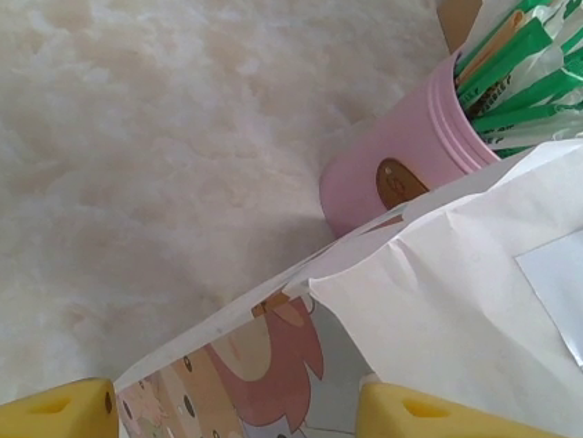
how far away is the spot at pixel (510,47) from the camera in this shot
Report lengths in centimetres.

27.4 cm.

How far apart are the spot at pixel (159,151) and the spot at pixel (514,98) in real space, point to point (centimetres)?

23.9 cm.

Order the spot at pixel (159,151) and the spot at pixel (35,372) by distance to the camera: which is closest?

The spot at pixel (35,372).

